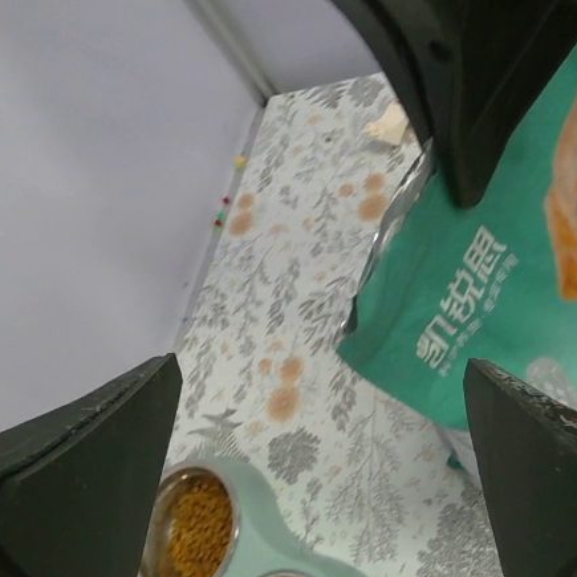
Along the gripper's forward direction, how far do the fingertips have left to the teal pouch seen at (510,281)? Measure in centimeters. 8.6 cm
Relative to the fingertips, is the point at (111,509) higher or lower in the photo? lower
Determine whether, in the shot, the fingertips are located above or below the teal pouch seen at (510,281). below
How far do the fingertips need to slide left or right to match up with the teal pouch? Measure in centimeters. right: 8.2 cm
